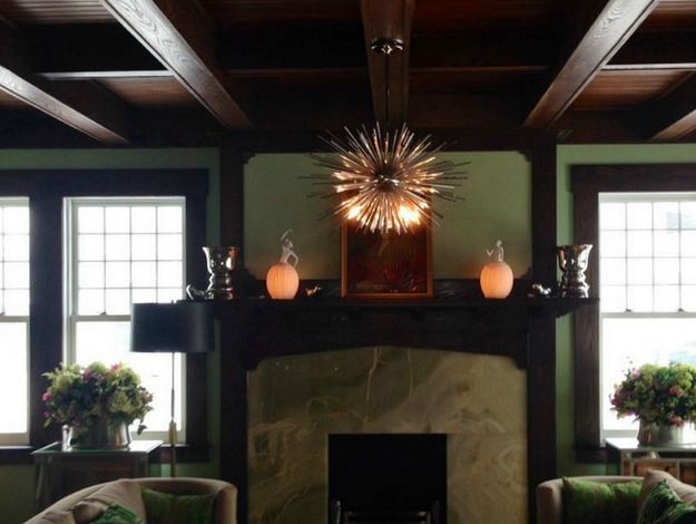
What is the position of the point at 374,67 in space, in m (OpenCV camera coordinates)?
(0.12, -0.86, 3.84)

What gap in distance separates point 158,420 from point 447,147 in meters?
2.72

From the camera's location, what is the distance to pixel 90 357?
19.6 ft

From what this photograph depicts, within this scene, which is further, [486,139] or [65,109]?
[486,139]

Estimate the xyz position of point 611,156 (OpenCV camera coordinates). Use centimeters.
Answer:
(178, -71, 575)

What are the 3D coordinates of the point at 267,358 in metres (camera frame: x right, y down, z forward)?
(-0.52, 0.63, 5.62)

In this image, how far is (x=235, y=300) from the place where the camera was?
5.39 meters

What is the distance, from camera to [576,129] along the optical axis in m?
5.74

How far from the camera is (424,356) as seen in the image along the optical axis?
5554 millimetres

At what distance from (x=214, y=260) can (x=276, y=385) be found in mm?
906

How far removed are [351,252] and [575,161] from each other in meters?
1.64

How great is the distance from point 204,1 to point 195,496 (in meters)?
2.49

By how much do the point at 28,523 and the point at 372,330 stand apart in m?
2.58

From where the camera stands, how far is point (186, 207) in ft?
19.3

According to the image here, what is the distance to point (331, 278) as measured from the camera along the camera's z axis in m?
5.65

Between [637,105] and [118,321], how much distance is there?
3.76 m

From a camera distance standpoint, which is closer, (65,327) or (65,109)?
(65,109)

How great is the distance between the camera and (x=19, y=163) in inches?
234

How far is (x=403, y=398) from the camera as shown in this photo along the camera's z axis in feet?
18.2

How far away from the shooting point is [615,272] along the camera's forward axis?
19.2ft

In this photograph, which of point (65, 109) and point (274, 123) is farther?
point (274, 123)
